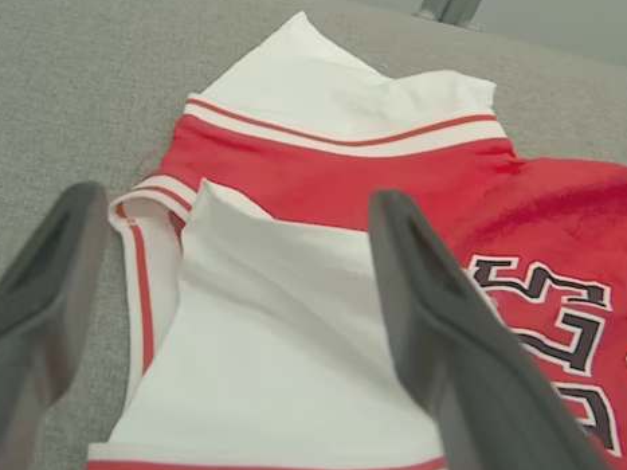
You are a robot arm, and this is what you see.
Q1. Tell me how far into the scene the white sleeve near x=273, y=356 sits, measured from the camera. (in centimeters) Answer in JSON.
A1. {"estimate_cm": 22.1}

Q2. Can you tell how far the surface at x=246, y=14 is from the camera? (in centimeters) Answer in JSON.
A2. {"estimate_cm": 42.5}

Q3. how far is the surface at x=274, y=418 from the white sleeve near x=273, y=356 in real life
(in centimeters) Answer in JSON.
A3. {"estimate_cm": 2.5}

